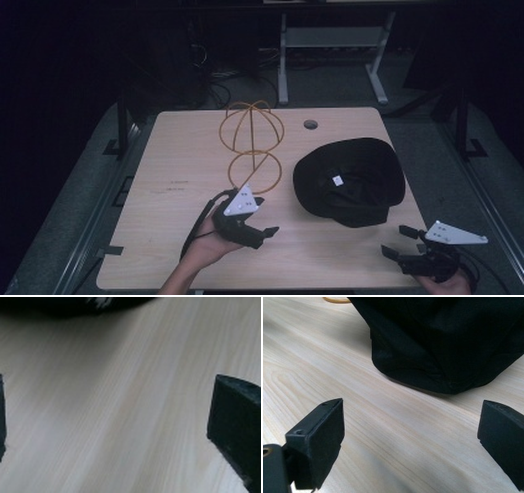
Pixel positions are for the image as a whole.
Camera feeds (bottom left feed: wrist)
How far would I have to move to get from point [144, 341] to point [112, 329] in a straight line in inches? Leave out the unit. 1.3
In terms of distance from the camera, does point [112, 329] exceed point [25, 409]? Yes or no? Yes.
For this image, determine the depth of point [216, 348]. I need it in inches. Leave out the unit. 10.8
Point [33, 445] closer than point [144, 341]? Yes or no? Yes.
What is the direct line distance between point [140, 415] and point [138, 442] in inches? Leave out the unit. 0.9
